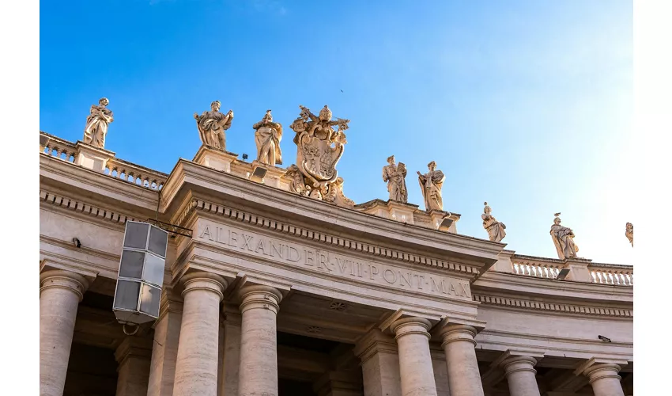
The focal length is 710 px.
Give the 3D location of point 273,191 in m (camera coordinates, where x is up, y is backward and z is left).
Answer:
(0.19, -20.25, 1.78)

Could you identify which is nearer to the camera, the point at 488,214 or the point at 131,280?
the point at 131,280

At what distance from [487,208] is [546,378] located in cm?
718

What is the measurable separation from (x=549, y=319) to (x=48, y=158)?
18064mm

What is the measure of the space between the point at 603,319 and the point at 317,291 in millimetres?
12593

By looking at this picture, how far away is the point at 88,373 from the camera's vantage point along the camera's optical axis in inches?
944

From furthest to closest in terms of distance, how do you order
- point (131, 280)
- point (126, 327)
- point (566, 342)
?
point (566, 342) > point (126, 327) > point (131, 280)

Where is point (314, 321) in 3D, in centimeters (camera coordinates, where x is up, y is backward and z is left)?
(-389, -2220, 68)

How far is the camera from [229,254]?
63.4 ft

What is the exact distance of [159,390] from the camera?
717 inches

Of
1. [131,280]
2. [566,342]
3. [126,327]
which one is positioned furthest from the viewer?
[566,342]

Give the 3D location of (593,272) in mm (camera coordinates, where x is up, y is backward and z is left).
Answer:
(-3026, -28625, -10422)

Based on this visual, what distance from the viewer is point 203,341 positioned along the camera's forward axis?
1756 centimetres

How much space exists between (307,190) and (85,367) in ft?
31.6

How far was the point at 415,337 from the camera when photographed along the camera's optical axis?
21.4 metres

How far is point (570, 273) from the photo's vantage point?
27859 mm

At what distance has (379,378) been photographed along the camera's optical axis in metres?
22.0

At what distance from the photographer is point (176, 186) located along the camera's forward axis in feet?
64.4

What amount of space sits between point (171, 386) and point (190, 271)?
9.86 feet

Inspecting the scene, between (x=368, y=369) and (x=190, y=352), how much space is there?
24.1 feet

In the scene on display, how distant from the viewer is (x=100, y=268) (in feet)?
63.2

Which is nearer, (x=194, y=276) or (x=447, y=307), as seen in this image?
(x=194, y=276)
